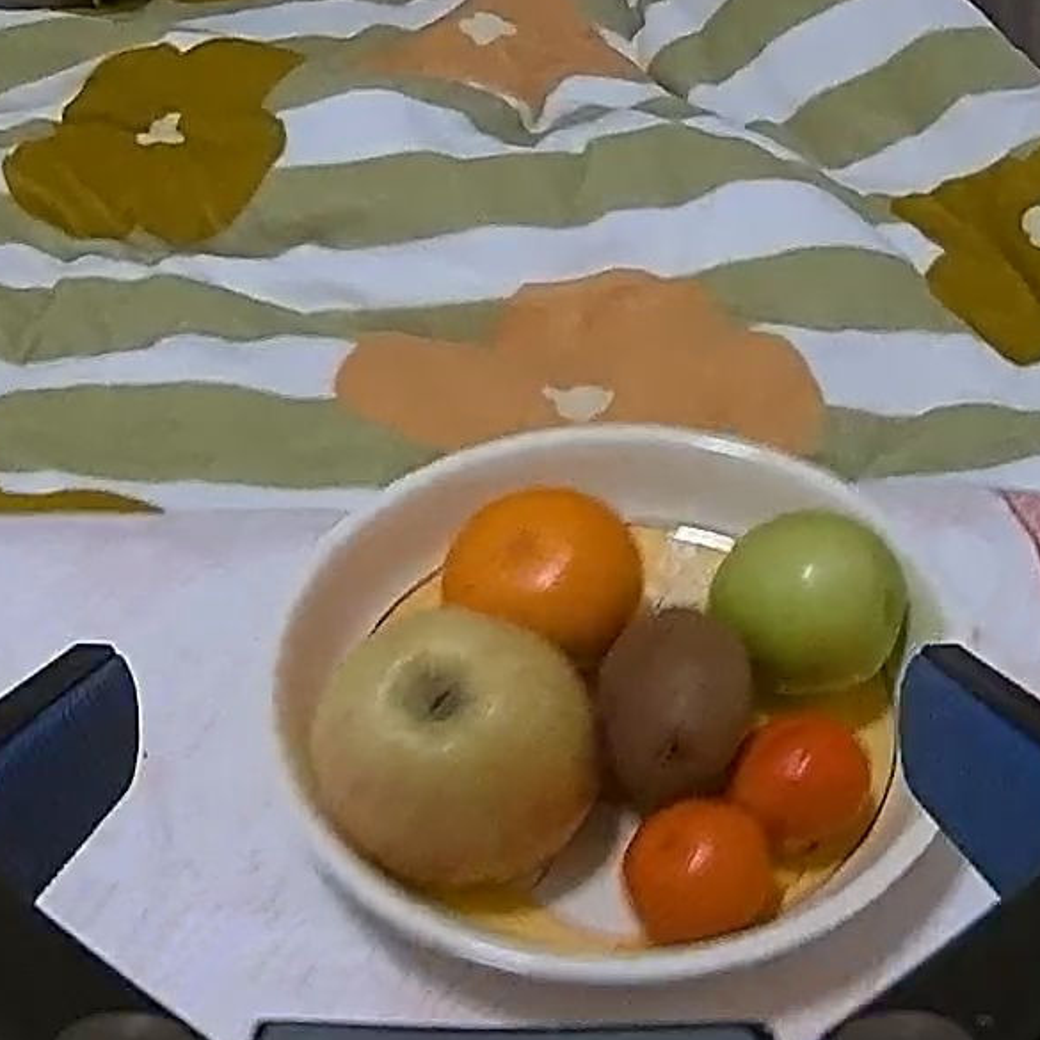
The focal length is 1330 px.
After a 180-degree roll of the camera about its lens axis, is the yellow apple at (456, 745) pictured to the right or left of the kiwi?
right
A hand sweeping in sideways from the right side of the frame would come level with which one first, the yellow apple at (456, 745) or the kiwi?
the kiwi
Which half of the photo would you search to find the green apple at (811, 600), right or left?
right
